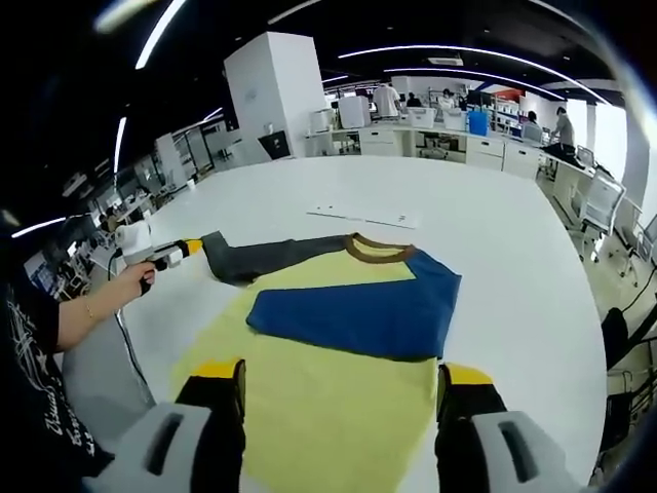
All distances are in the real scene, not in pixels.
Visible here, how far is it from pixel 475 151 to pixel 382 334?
2.172 metres

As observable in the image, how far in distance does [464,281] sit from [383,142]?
2.198 meters

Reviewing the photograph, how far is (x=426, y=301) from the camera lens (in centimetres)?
29.7

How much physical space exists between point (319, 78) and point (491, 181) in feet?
10.708

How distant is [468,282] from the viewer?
310 millimetres

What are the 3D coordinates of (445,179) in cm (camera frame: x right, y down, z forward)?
(37.2, -29.5, 64.9)

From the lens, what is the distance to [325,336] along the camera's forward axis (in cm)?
28.6

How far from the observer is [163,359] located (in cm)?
27.5

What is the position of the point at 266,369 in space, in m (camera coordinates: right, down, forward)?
(-0.098, 0.144, 0.259)

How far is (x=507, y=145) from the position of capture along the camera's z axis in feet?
4.433

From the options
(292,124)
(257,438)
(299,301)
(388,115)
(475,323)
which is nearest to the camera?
(257,438)

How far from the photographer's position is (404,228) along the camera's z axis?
0.456 m

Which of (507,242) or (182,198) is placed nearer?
(507,242)

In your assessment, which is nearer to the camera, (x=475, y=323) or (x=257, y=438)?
(x=257, y=438)

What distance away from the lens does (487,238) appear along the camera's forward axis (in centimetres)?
38.4

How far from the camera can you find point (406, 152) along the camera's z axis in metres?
2.380

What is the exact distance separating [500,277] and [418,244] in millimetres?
175
